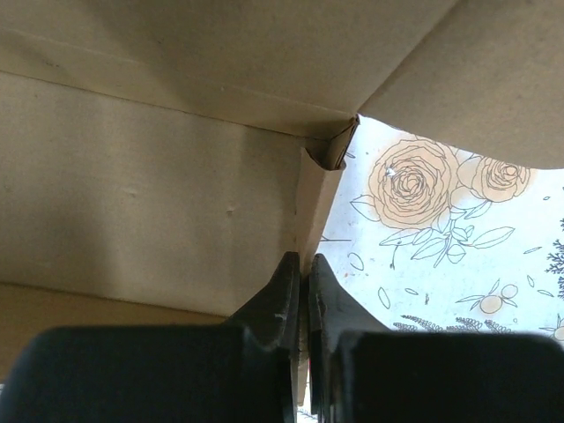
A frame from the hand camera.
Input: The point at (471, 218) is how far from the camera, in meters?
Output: 0.170 meters
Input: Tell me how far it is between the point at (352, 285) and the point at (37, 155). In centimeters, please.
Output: 14.4 centimeters
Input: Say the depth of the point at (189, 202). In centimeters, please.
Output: 16.4 centimeters
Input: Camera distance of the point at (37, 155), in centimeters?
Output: 15.8 centimeters
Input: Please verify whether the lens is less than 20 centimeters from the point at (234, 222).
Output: Yes
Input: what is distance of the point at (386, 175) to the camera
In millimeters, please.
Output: 163 millimeters
